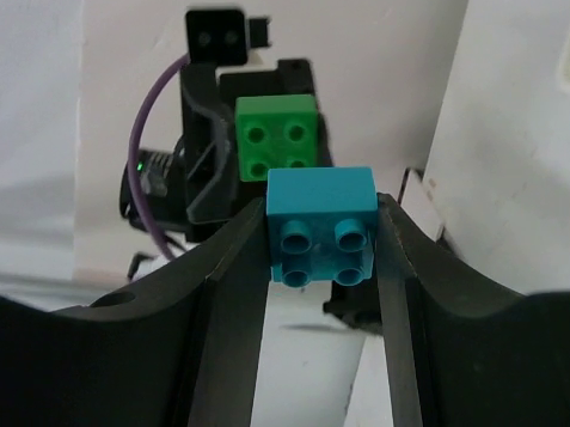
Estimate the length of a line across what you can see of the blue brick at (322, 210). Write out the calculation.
Real span ~ 3.3 cm
Edges: (322, 168), (322, 280)
Span in the image = 280 - 168 = 112 px
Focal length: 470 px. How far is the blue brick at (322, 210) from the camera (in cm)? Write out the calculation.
Distance from the camera = focal length * real span / span in the image = 470 * 3.3 / 112 = 13.8 cm
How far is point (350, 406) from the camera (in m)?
0.98
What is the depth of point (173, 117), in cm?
74.3
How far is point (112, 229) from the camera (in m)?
0.80
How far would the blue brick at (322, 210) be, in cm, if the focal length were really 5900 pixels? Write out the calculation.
Distance from the camera = focal length * real span / span in the image = 5900 * 3.3 / 112 = 173.8 cm
